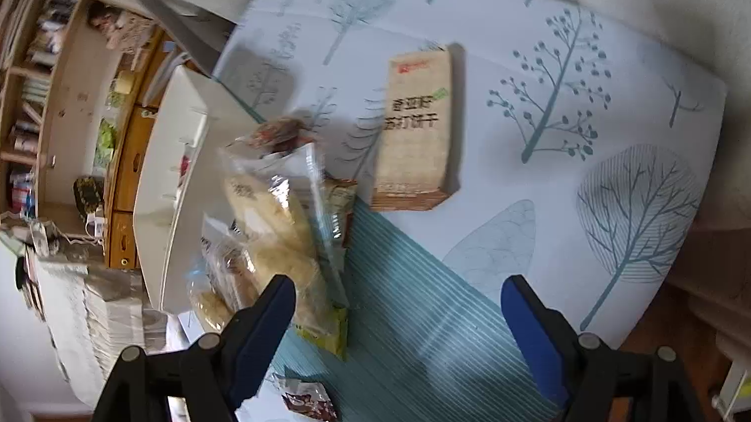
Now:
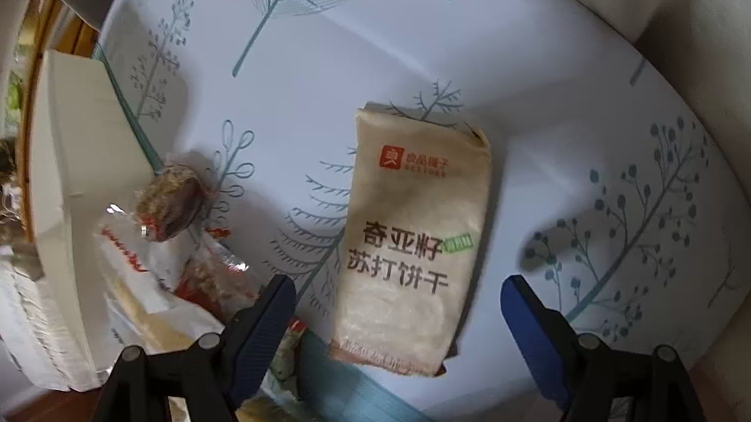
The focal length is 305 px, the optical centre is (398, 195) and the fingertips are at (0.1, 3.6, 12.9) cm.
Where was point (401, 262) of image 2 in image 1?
[412, 114]
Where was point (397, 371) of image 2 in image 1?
[414, 196]
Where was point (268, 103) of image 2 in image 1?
[344, 72]
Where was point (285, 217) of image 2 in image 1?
[352, 125]
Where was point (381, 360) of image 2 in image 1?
[404, 190]
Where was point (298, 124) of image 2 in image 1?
[361, 76]
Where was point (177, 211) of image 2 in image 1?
[284, 132]
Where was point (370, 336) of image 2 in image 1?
[397, 172]
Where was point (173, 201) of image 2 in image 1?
[282, 126]
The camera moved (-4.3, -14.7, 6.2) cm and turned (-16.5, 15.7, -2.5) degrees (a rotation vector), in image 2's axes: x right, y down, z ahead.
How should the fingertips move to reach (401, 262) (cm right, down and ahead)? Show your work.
In image 1: (412, 114)
Lens distortion: small
With the camera's turn undone = (412, 114) rotated by (16.5, -15.7, 2.5) degrees = (329, 4)
Shift in y = 4 − 262 = -258 px
Pixels from centre = 4 − 195 = -191 px
Depth = (focal length × move down − pixels from centre × move ahead) / shift = (305 × (-14.7) − (-191) × 6.2) / (-258) = (-4483.5 − (-1184.2)) / (-258) = -3299.3 / (-258) = 12.8 cm
Right of the camera = (x − centre x) × depth / focal length = (401 − 398) × 12.8 / 305 = 0.1 cm
Down from the camera = (y − centre y) × depth / focal length = (262 − 195) × 12.8 / 305 = 2.8 cm
Offset = (right, down, depth) − fingertips = (0.1, 2.8, 12.8) − (0.1, 3.6, 12.9) = (0.0, -0.8, -0.1) cm
If I closed now, would that point be between the fingertips? yes
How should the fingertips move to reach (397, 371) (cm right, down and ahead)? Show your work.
In image 1: (414, 196)
Lens distortion: too large to triangulate
Estimated depth ≈ 13.4 cm
Right of the camera ≈ -0.1 cm
Down from the camera ≈ 8.8 cm
Offset = (right, down, depth) − fingertips = (-0.1, 8.8, 13.4) − (0.1, 3.6, 12.9) = (-0.2, 5.2, 0.5) cm
If I closed now, would that point be between the fingertips? no
